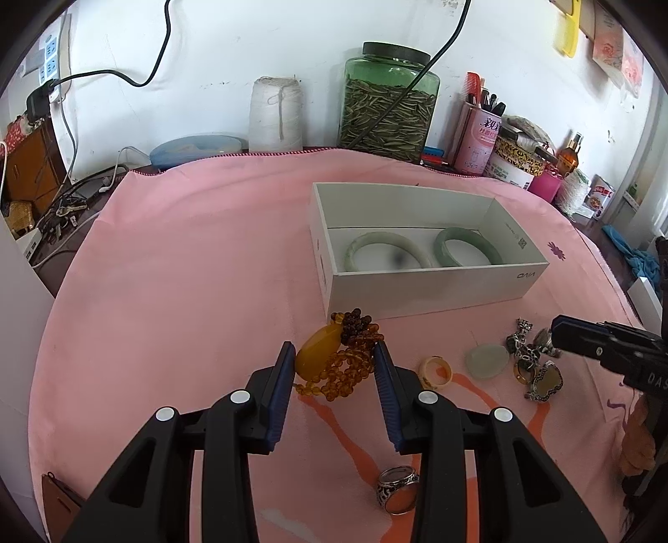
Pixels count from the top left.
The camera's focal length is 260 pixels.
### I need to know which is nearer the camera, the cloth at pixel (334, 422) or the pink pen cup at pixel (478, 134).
The cloth.

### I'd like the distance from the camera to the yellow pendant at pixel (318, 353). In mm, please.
116 millimetres.

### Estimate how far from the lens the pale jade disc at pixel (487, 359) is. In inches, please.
6.0 inches.

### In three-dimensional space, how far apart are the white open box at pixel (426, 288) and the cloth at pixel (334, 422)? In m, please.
0.093 metres.

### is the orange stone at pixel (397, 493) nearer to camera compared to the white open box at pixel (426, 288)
Yep.

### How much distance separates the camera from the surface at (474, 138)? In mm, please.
299 millimetres.

